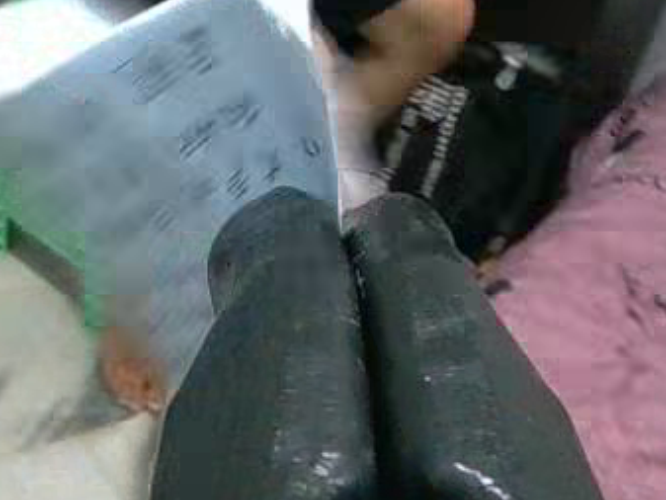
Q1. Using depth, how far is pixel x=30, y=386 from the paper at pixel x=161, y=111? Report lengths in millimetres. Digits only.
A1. 1044

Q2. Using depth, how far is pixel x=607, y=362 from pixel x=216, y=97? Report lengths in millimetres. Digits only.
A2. 600

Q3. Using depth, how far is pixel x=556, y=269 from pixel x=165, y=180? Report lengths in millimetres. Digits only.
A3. 675

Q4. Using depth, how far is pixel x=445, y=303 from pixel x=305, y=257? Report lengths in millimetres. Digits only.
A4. 15

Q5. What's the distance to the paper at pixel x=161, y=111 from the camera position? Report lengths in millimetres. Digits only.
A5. 110

